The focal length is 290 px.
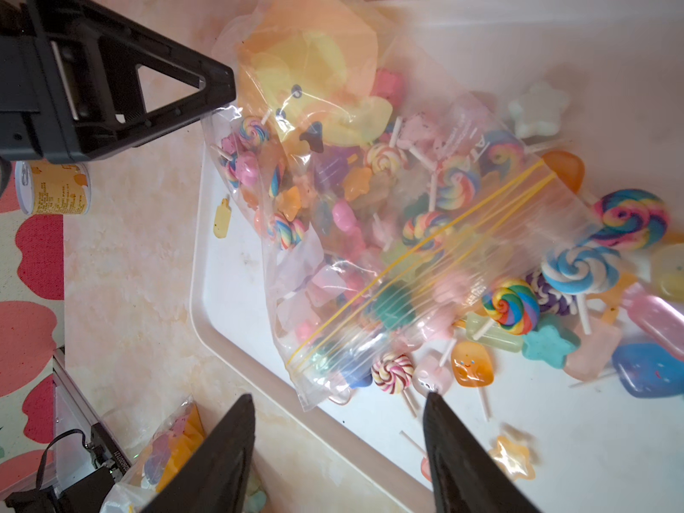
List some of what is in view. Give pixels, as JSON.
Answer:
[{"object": "clear plastic ziploc bag", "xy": [367, 249]}]

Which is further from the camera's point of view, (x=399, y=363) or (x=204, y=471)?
(x=399, y=363)

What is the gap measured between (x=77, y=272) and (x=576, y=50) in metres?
0.665

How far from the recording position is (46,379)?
23.57 inches

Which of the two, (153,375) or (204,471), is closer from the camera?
(204,471)

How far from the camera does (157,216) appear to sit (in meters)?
0.328

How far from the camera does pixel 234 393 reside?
0.287m

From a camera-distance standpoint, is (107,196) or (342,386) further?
(107,196)

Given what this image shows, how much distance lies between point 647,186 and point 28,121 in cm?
26.8

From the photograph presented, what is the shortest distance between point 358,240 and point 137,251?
0.335 metres

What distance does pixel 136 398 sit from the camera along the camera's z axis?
404 millimetres

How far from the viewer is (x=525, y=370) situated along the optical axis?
15.5 cm

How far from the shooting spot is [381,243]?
16.1 cm

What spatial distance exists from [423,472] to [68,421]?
718mm

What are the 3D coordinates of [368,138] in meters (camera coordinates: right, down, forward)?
(0.015, -0.064, 0.164)

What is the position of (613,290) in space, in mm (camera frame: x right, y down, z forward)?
(117, 13, 127)

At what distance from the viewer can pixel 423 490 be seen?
19.4 cm

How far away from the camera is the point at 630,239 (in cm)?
11.8
